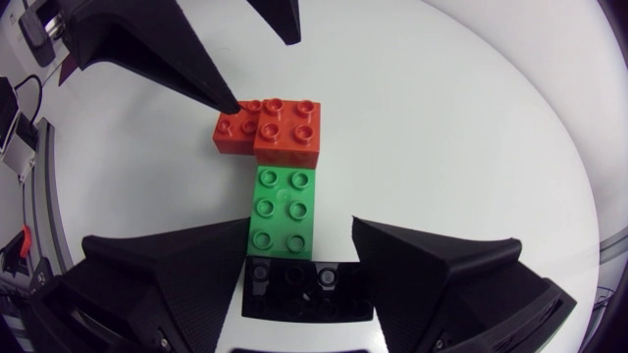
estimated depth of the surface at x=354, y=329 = 0.127 m
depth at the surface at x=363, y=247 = 0.108 m
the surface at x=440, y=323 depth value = 0.041 m
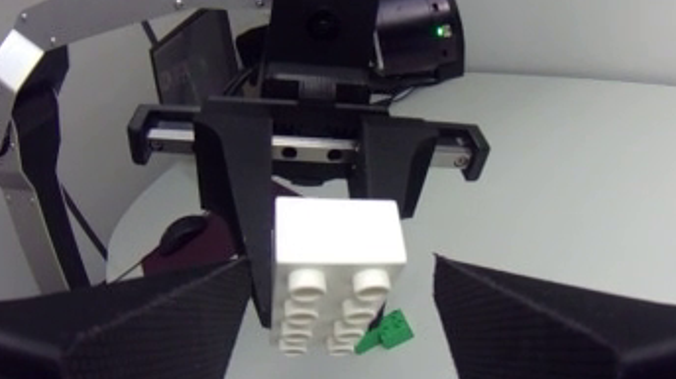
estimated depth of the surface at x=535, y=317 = 0.071 m
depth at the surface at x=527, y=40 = 0.839 m
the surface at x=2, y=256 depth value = 1.847 m
